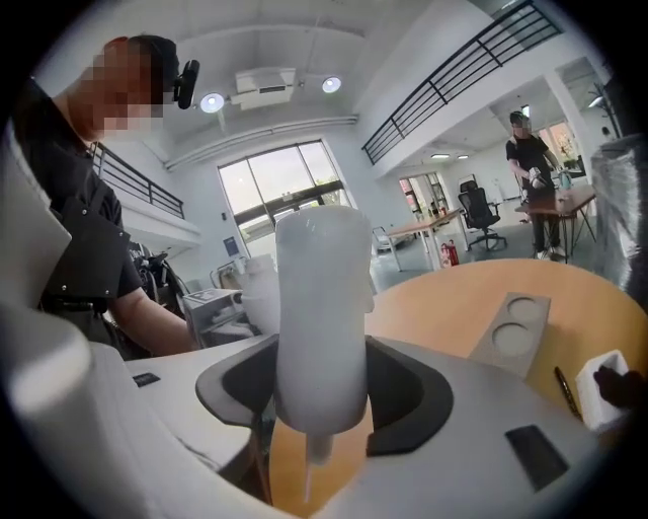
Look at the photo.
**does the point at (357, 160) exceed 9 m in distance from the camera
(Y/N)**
N

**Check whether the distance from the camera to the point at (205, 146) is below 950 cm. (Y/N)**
Y

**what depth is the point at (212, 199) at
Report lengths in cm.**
about 453.4 cm

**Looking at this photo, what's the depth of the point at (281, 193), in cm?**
about 563.8 cm

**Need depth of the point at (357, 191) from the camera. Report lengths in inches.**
about 245.4 in

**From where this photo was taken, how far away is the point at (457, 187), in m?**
about 7.176 m

